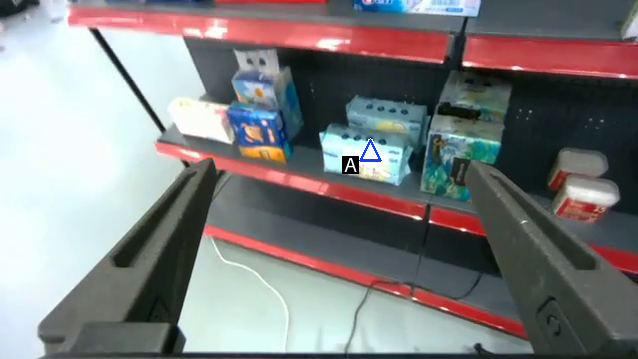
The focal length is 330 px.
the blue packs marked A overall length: 0.208m
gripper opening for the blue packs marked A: 0.103m
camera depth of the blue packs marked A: 0.756m
